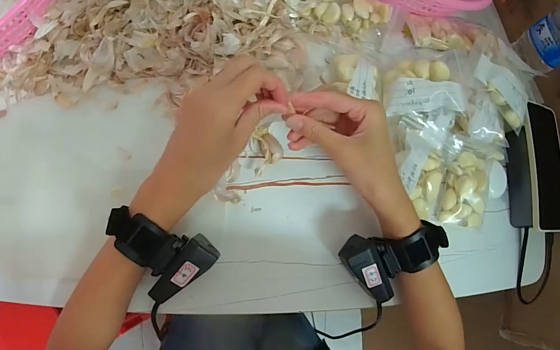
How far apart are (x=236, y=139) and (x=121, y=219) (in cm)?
10.9

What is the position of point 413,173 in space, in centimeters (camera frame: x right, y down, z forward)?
(14.0, -0.5, 33.9)

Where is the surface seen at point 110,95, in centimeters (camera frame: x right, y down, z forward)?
(-17.8, -9.1, 32.9)

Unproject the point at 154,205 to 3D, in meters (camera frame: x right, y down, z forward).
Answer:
(-0.098, 0.023, 0.255)

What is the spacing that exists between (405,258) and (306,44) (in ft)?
0.836

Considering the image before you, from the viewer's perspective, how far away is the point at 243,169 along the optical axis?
34.4 cm

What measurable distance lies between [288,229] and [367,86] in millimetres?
173

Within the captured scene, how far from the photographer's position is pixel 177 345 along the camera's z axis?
0.416 meters

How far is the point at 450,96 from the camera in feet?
1.136

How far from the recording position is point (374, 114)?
27.7 cm

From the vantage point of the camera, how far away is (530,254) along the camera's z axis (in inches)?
14.96

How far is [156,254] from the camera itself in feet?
0.872

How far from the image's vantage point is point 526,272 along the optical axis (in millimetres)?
378

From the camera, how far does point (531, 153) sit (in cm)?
34.9

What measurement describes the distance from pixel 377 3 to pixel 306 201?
25.9 cm

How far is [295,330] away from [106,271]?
0.343 meters

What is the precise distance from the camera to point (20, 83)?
1.030 feet

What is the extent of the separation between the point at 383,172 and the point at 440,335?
0.185 m
